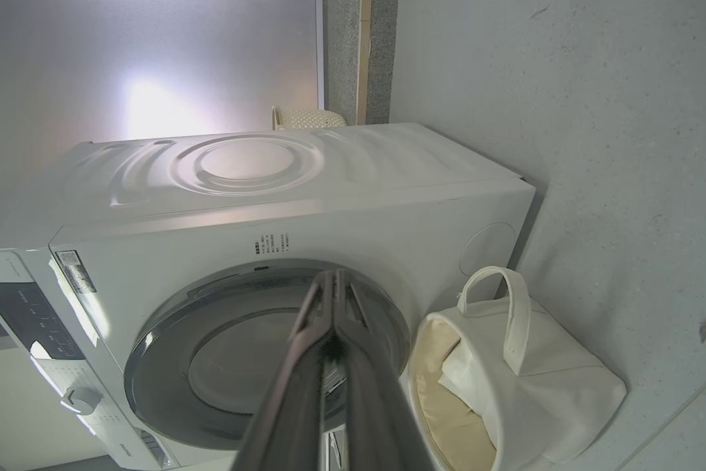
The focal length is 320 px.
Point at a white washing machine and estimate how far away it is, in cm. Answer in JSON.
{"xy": [141, 262], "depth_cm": 37.1}
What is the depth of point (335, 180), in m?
0.49
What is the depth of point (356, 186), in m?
0.47
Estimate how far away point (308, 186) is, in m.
0.46
